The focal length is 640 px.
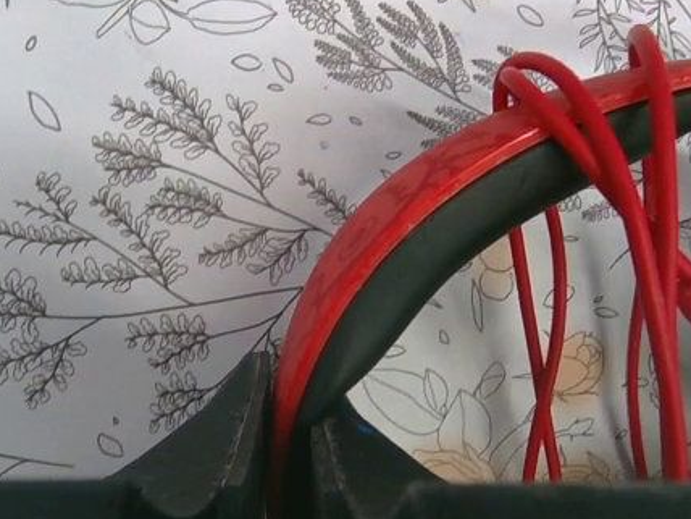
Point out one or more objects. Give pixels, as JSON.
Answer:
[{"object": "thin red cable", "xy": [598, 115]}]

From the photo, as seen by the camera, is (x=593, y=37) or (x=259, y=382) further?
(x=593, y=37)

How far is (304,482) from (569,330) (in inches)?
3.72

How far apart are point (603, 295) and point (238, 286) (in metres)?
0.099

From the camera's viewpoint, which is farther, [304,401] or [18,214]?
[18,214]

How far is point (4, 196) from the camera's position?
13.4cm

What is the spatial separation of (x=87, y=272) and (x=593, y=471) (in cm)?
14.3

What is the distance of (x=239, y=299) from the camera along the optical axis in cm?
14.9

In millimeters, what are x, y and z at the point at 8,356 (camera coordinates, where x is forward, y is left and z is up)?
(134, 75, -22)

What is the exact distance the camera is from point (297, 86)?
15.3 cm

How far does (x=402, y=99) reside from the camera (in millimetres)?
161

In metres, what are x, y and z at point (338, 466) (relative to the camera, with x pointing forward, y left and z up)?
(0.084, 0.001, -0.028)

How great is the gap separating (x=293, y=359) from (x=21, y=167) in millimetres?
78

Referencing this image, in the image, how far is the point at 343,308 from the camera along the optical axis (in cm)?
10.2

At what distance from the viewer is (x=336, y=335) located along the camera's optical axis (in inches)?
4.08

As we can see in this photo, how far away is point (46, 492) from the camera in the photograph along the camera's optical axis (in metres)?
0.032

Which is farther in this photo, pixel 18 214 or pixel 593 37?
pixel 593 37

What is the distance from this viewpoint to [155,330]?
0.469 ft
